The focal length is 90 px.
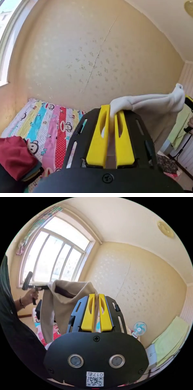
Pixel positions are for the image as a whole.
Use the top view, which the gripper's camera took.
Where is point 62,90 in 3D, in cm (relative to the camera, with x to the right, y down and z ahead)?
(-63.6, -11.4, 169.8)

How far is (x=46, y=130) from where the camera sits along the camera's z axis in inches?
40.93

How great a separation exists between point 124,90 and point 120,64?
1.912ft

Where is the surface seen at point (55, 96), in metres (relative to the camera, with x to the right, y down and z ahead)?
(-0.794, -0.016, 1.687)

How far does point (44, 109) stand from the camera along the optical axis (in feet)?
4.718

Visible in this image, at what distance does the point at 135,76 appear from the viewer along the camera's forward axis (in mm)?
1985

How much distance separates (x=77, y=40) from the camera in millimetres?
1485

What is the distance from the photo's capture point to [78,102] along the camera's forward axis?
1838mm

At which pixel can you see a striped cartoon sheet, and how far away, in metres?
(49, 126), 1.116 metres

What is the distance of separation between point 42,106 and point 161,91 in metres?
3.061

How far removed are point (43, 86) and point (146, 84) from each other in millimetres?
2304

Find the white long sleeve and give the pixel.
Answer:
(149, 103)

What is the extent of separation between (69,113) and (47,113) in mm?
398

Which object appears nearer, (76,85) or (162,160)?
(162,160)

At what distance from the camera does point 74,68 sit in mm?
1633

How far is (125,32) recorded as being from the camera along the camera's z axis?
1614 millimetres

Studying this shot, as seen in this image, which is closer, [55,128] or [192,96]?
[55,128]

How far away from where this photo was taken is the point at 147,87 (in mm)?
2159
